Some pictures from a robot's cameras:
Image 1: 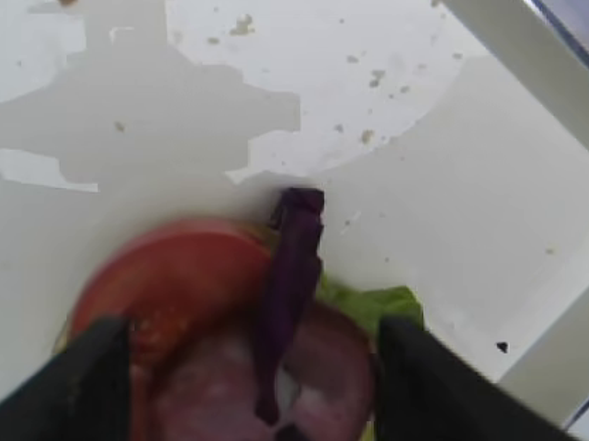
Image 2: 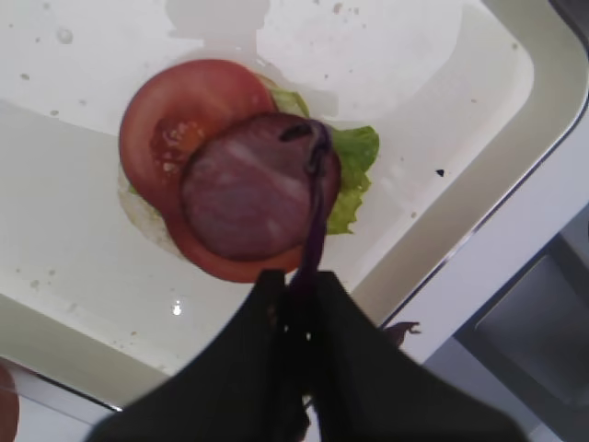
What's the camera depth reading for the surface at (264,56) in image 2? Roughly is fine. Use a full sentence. The camera is separated from the surface at (264,56) in image 2 by 18 centimetres.
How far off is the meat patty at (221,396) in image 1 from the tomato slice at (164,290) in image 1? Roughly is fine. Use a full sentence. The real-world distance between the tomato slice at (164,290) in image 1 and the meat patty at (221,396) in image 1 is approximately 3 centimetres.
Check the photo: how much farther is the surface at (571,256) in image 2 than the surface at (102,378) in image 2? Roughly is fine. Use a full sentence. The depth of the surface at (571,256) in image 2 exceeds that of the surface at (102,378) in image 2 by 8 centimetres.
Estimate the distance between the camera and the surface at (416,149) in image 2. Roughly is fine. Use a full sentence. The surface at (416,149) in image 2 has a depth from the camera of 21 centimetres.
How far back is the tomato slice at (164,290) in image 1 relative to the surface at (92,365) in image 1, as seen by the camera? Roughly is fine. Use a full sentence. How much farther the tomato slice at (164,290) in image 1 is than the surface at (92,365) in image 1 from the camera: 7 centimetres.
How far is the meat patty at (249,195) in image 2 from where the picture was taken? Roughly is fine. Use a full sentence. Along the camera's viewing axis, the meat patty at (249,195) in image 2 is 16 centimetres out.
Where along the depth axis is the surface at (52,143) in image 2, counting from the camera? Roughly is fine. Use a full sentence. Seen from the camera, the surface at (52,143) in image 2 lies at a depth of 19 centimetres.
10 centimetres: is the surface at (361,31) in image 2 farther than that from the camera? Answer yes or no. Yes.
